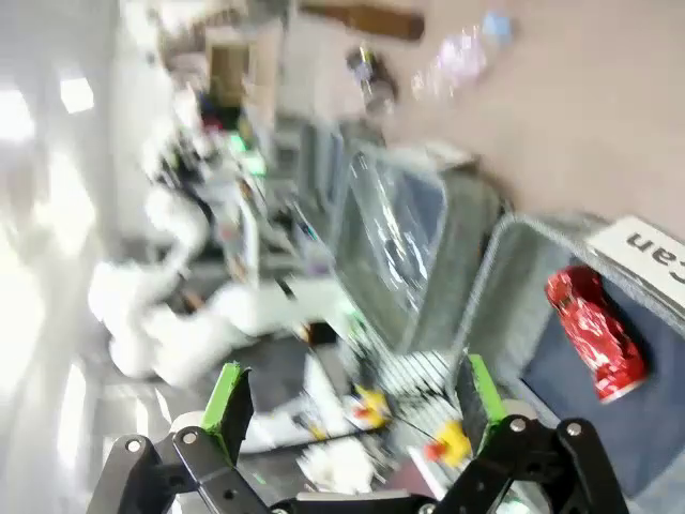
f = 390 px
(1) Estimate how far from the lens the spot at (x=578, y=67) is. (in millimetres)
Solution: 294 millimeters
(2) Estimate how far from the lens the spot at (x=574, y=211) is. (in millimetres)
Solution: 329 millimeters
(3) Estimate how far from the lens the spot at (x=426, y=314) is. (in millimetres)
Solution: 424 millimeters
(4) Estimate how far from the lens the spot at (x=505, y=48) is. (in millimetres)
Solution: 377 millimeters
